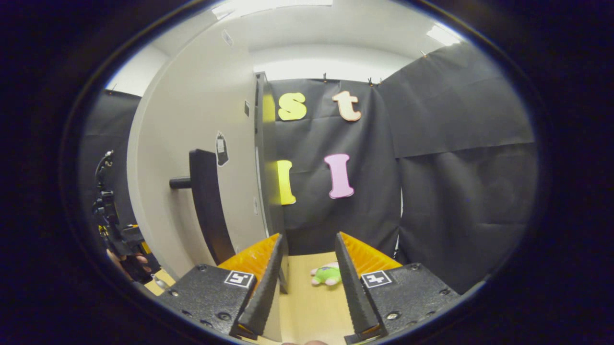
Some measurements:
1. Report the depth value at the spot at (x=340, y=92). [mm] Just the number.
940
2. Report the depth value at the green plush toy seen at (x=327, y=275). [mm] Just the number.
470
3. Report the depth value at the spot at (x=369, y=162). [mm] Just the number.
940
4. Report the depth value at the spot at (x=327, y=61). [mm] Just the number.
953
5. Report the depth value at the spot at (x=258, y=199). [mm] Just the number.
407
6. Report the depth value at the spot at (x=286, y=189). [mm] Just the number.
859
